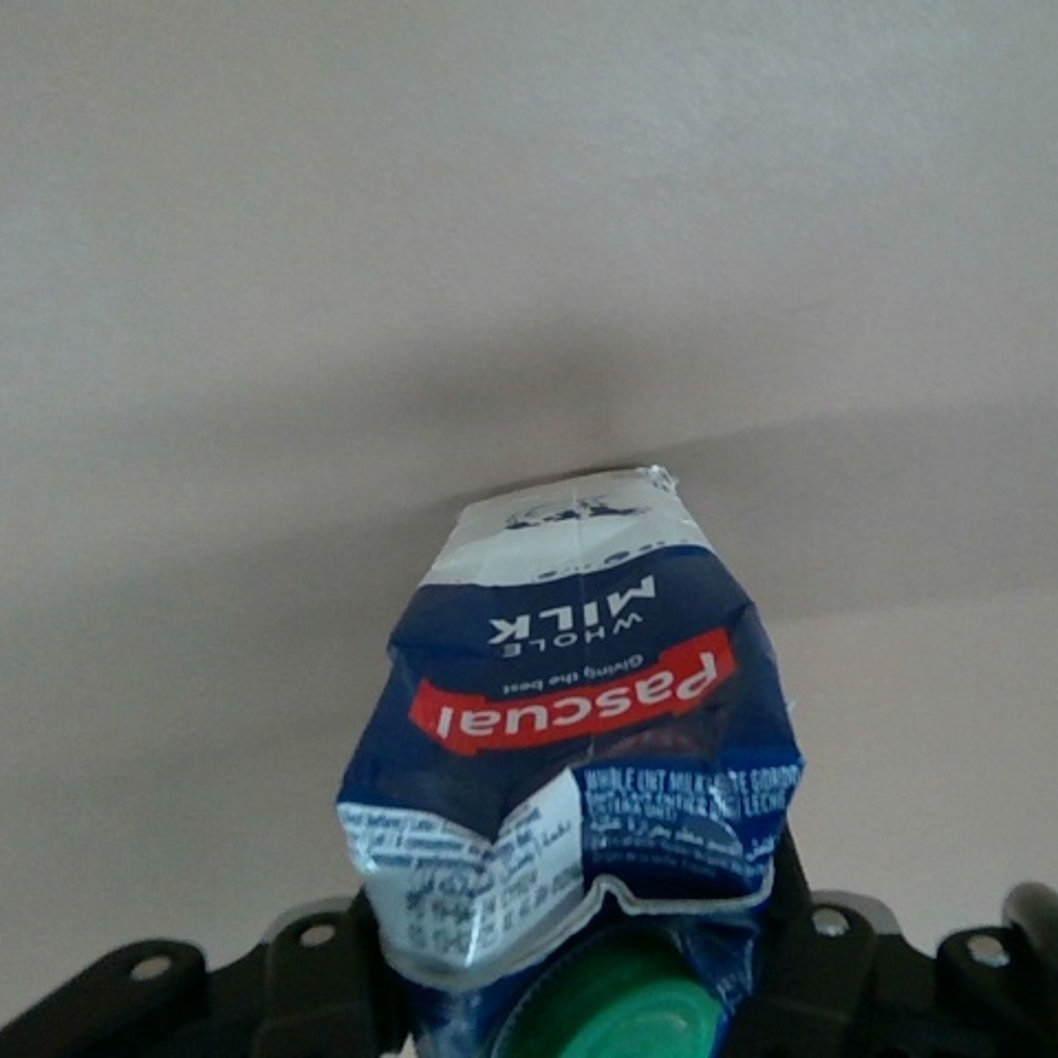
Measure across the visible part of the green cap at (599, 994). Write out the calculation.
Physical span: about 2.4 cm
Edge pixels: (527, 994), (708, 994)
Span in the image = 708 - 527 = 181 px
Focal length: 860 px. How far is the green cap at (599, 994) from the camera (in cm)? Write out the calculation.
Depth = focal length * physical span / span in the image = 860 * 2.4 / 181 = 11.4 cm
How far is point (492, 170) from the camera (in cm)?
26.3
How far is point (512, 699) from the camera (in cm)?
13.1
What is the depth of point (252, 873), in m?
0.334
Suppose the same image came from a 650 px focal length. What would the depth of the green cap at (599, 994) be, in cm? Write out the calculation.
Depth = focal length * physical span / span in the image = 650 * 2.4 / 181 = 8.6 cm
